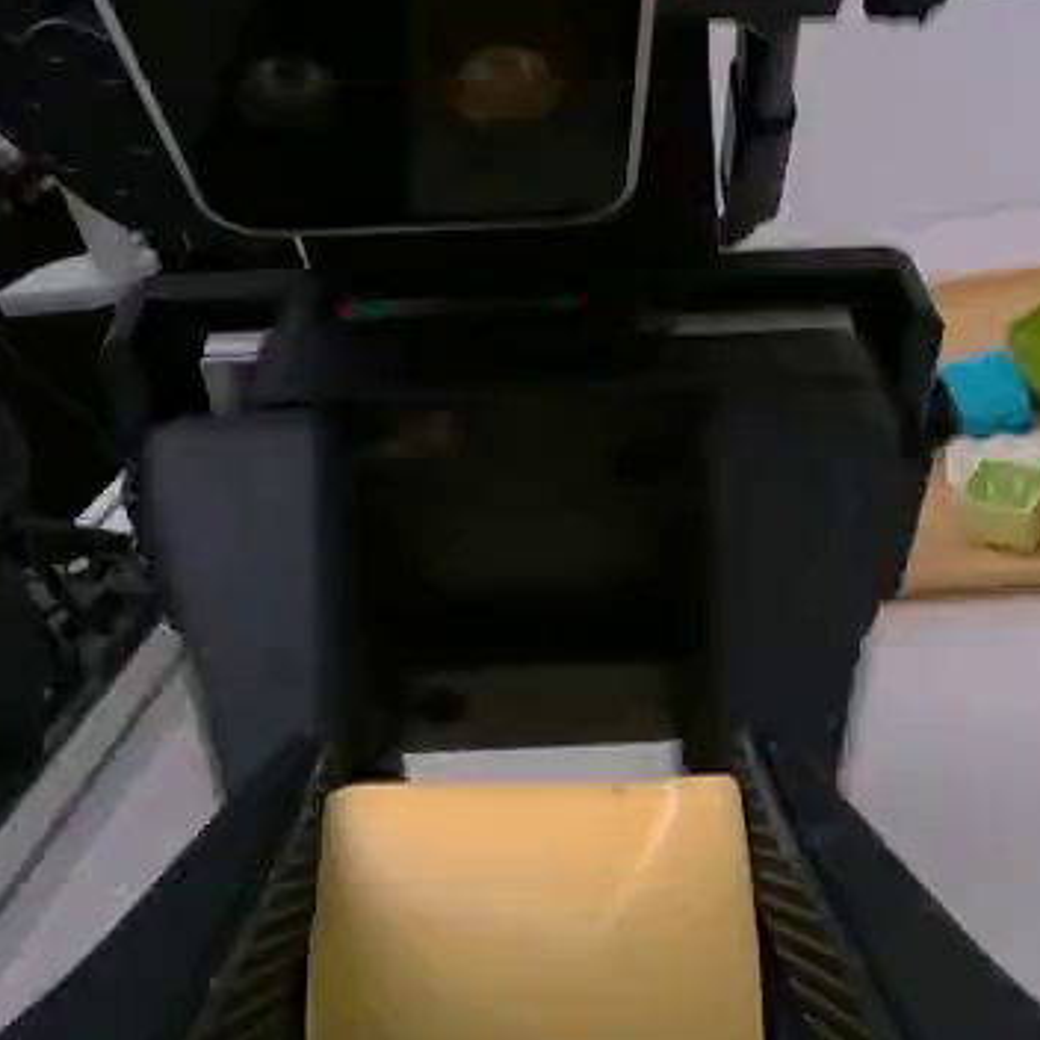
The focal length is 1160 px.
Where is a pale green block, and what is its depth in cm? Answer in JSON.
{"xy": [1008, 497], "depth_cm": 45.9}
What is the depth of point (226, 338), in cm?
14.3
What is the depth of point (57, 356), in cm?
124.8
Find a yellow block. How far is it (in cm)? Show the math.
Pixel: (503, 926)
Endpoints: (314, 924), (754, 924)
Apparent size = 754 - 314 = 440 px
Actual size ≈ 3.1 cm
Distance from the camera = focal length · actual size / apparent size = 1160 · 3.1 / 440 = 8.2 cm
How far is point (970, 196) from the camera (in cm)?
77.3
